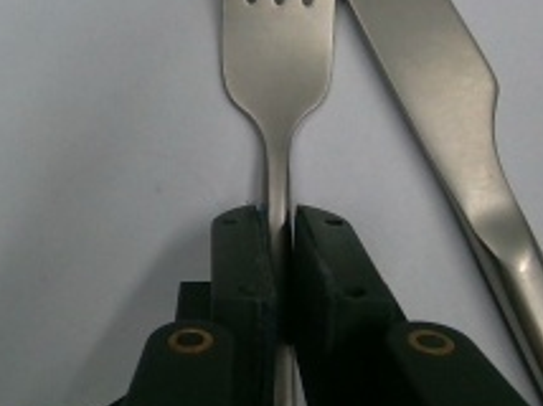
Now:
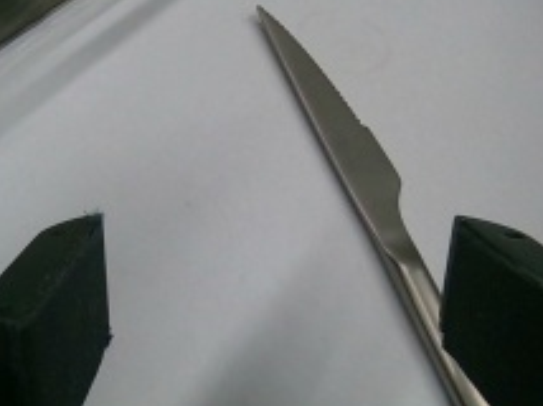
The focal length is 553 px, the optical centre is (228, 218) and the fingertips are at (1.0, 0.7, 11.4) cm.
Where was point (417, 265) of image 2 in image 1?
[526, 249]
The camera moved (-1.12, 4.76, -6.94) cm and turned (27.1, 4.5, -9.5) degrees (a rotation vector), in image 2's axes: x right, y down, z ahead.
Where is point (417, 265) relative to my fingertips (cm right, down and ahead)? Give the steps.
In image 1: (526, 249)
Lens distortion: small
Without the rotation = (526, 249) rotated by (-27.1, -4.5, 9.5) degrees = (484, 589)
Shift in y = 589 − 265 = 324 px
Pixels from centre = 589 − 218 = 371 px
Depth = (focal length × move down − pixels from centre × move ahead) / shift = (553 × 4.76 − 371 × (-6.94)) / 324 = (2632.28 − (-2574.74)) / 324 = 5207.02 / 324 = 16.1 cm
Right of the camera = (x − centre x) × depth / focal length = (417 − 228) × 16.1 / 553 = 5.5 cm
Down from the camera = (y − centre y) × depth / focal length = (265 − 218) × 16.1 / 553 = 1.4 cm
From the fingertips = (right, down, depth) − fingertips = (5.5, 1.4, 16.1) − (1.0, 0.7, 11.4) = (4.5, 0.7, 4.7) cm
Would closing now pinch that exact spot? no
